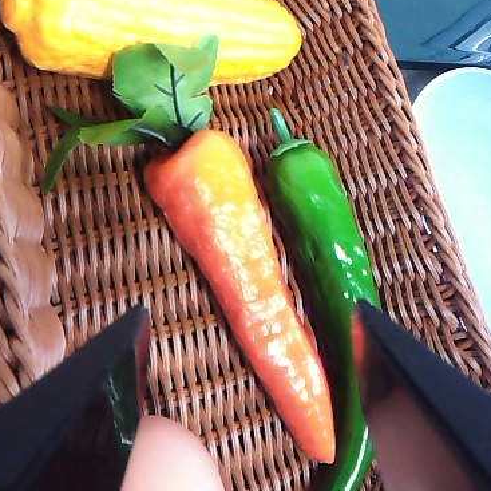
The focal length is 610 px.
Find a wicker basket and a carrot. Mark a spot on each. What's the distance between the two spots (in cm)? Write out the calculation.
Wicker basket: at (59, 260), depth ≈ 23.3 cm
Carrot: at (202, 185), depth ≈ 22.9 cm
Difference across the image ≈ 6.2 cm
Depth difference = 23.3 − 22.9 = 0.4 cm
Distance = √(difference across the image² + depth difference²) = √(6.2² + 0.4²) = 6.2 cm
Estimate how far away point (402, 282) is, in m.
0.277
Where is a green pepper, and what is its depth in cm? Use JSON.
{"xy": [309, 198], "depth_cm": 26.2}
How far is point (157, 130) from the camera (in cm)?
23.6
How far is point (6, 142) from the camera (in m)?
0.189
